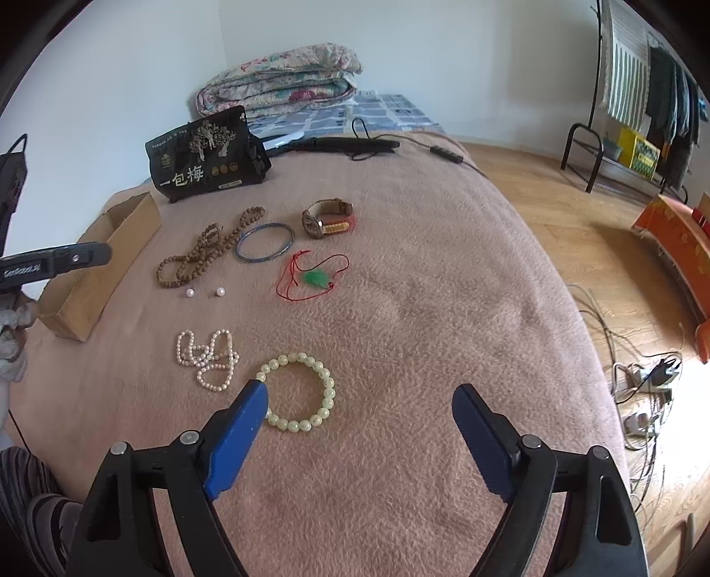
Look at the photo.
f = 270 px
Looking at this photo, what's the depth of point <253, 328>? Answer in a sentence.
The distance from the camera to point <253, 328> is 22.1 cm.

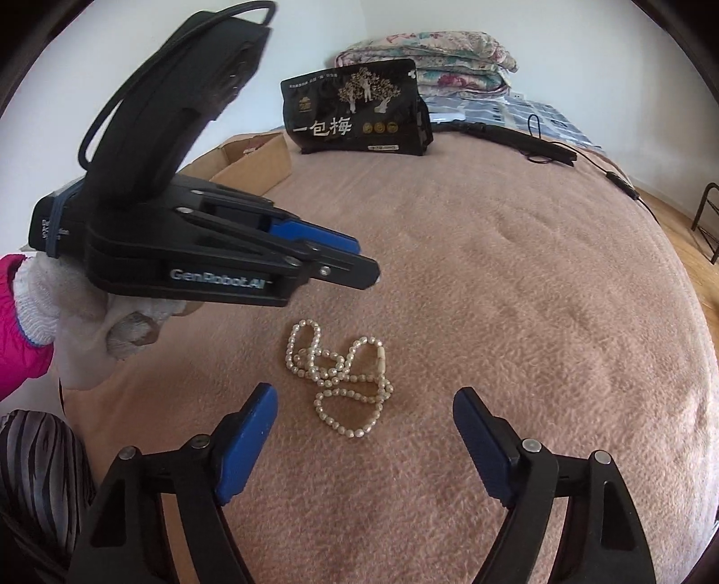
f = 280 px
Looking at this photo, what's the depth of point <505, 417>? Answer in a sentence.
The distance from the camera to point <505, 417> is 11.7 cm.

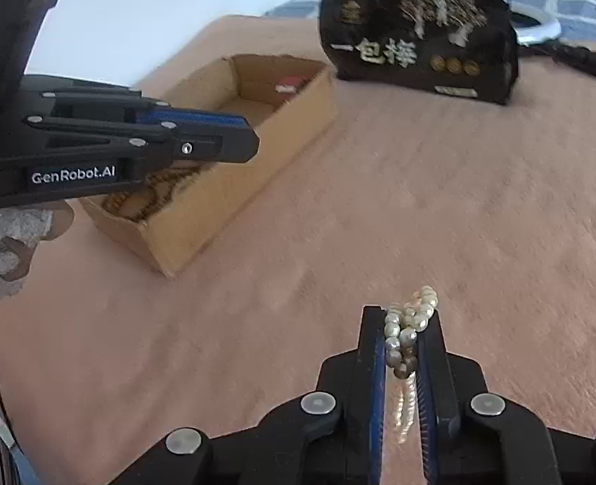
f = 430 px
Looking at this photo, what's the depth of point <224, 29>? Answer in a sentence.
The distance from the camera to point <224, 29> is 74.9 cm.

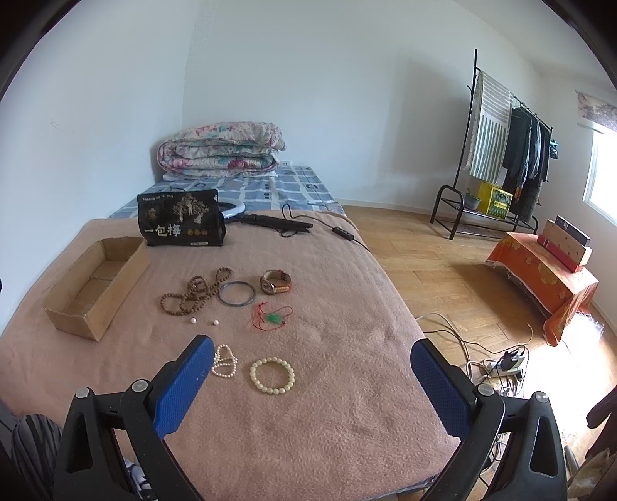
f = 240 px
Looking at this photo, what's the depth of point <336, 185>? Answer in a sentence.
The distance from the camera to point <336, 185> is 187.1 cm.

